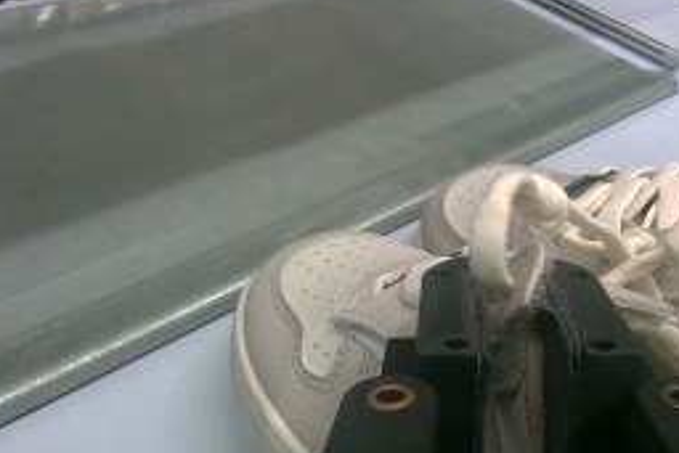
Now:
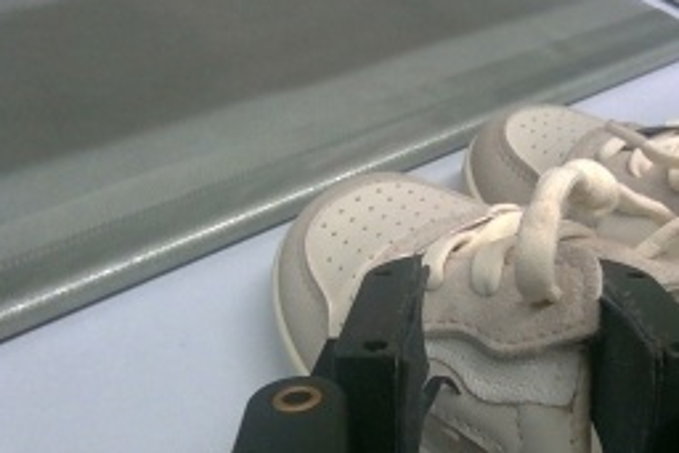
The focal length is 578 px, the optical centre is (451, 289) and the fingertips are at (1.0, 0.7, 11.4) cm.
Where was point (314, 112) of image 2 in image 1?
[288, 177]
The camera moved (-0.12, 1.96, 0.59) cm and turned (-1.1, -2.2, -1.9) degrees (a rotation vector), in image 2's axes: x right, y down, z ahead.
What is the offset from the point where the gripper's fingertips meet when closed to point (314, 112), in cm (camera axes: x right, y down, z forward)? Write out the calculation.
In image 1: (288, 177)
Lens distortion: small
Corrected for the turn = (288, 177) rotated by (1.1, 2.2, 1.9) degrees = (315, 162)
Parallax in y = 162 − 112 = 50 px
Pixels from centre = 162 − 289 = -127 px
Depth = (focal length × move down − pixels from centre × move ahead) ÷ parallax = (578 × 1.96 − (-127) × 0.59) ÷ 50 = (1132.88 − (-74.93)) ÷ 50 = 1207.81 ÷ 50 = 24.2 cm
Right of the camera = (x − centre x) × depth ÷ focal length = (314 − 451) × 24.2 ÷ 578 = -5.7 cm
Down from the camera = (y − centre y) × depth ÷ focal length = (112 − 289) × 24.2 ÷ 578 = -7.4 cm
Offset = (right, down, depth) − fingertips = (-5.7, -7.4, 24.2) − (1.0, 0.7, 11.4) = (-6.7, -8.1, 12.8) cm
Would closing now pinch that exact spot? no
